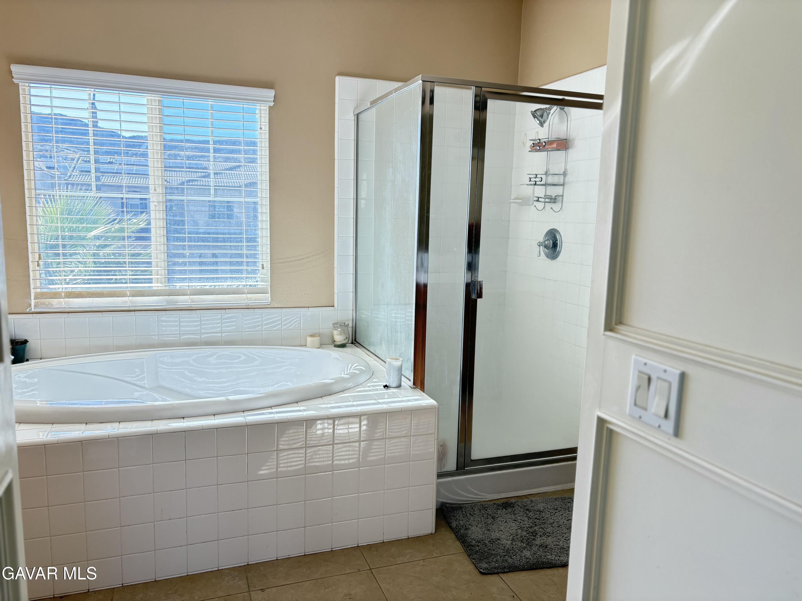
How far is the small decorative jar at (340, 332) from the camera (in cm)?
351.4
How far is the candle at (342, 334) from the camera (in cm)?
351.4
